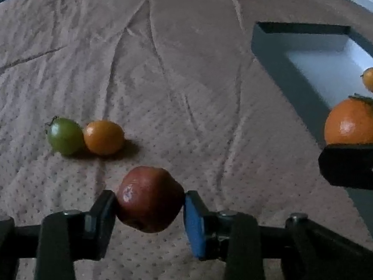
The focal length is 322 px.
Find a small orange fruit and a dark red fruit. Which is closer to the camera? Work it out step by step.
Small orange fruit: pixel (104, 136), depth ≈ 26.4 cm
Dark red fruit: pixel (150, 204), depth ≈ 14.2 cm
Compare the depths: 14.2 < 26.4
Closer: dark red fruit
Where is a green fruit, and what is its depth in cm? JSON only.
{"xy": [64, 135], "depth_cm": 26.5}
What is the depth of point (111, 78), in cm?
35.9
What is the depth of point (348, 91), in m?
0.344
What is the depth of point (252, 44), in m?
0.404
